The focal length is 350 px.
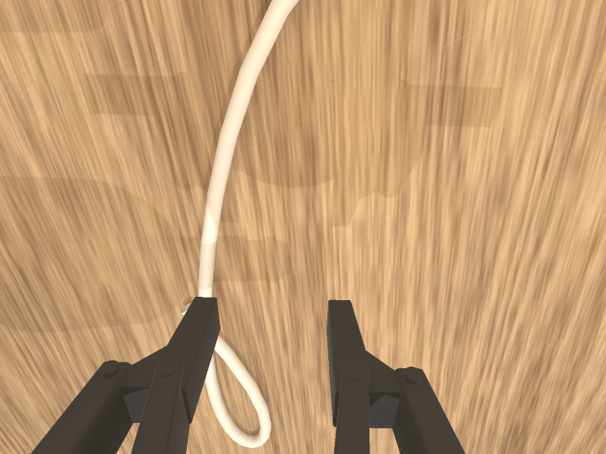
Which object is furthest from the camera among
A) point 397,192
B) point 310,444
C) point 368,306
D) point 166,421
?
point 310,444

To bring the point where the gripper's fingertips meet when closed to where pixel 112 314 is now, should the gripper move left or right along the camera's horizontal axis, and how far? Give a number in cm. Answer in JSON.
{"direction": "left", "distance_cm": 8.7}

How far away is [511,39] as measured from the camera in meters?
0.12

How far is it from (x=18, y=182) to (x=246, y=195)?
97 mm

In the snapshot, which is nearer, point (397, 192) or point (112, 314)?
point (397, 192)

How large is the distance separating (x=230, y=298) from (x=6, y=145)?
113 millimetres

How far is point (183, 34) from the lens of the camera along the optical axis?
12.2cm

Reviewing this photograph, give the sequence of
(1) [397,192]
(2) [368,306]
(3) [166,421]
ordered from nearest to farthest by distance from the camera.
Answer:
(3) [166,421]
(1) [397,192]
(2) [368,306]

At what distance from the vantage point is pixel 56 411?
215mm

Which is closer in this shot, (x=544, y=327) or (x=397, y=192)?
(x=397, y=192)

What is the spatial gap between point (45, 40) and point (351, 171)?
12.1 centimetres

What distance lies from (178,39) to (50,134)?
65mm

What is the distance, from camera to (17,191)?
15.1cm

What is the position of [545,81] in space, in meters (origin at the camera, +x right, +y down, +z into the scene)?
(0.087, -0.052, 0.126)

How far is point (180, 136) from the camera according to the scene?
13.8 centimetres

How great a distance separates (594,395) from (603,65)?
0.18 m

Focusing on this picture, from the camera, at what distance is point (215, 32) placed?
0.12 meters

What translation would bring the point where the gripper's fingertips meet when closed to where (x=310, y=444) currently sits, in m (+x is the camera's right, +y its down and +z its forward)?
(0.016, 0.107, 0.098)

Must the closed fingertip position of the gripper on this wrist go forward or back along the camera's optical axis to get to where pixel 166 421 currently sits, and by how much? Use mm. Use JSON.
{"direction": "back", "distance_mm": 46}

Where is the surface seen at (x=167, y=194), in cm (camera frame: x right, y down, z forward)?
(-5.7, -1.4, 14.9)

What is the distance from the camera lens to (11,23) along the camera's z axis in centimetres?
12.2

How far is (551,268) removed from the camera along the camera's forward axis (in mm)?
161

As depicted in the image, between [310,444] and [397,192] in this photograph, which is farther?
[310,444]

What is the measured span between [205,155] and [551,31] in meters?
0.13

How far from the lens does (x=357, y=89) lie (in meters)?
0.13

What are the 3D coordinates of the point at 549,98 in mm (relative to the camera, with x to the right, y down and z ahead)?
(90, -47, 129)

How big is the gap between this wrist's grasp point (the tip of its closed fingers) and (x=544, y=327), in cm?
14.3
